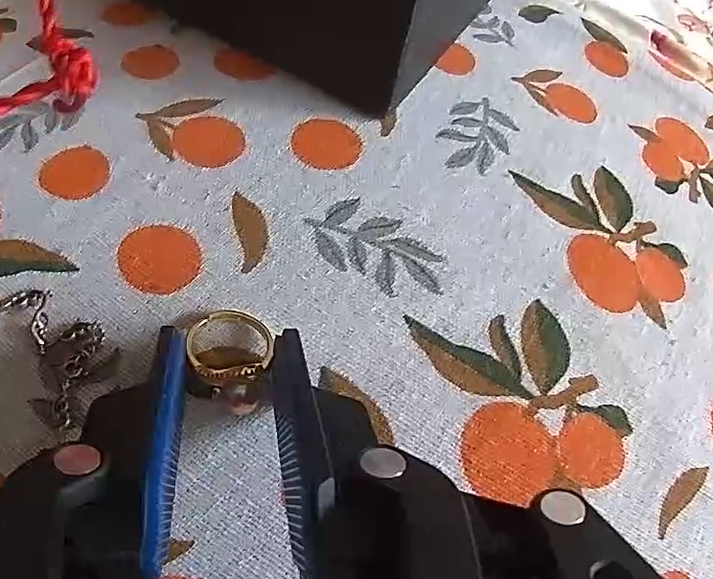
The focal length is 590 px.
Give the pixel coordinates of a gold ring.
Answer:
[228, 343]

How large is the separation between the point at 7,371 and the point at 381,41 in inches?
5.15

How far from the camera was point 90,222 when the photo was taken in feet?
0.470

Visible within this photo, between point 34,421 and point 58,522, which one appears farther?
point 34,421

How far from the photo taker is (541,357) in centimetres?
14.8

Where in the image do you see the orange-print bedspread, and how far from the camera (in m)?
[425, 228], 0.161 m

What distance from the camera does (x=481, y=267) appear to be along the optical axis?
158 mm

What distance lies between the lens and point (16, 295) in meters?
0.128

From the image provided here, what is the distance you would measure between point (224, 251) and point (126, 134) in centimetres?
5.1

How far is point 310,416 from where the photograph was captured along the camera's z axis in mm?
93

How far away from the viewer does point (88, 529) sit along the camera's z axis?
69mm

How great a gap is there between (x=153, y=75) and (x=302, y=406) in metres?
0.132

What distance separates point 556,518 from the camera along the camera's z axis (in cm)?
7.4

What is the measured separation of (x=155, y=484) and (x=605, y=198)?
0.524 ft

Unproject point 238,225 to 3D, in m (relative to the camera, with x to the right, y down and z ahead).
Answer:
(-0.031, -0.017, 0.151)

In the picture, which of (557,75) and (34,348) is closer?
(34,348)

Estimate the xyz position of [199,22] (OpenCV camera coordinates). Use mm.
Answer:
(-53, -93, 187)

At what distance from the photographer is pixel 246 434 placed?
0.409 feet

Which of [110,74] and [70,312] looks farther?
[110,74]
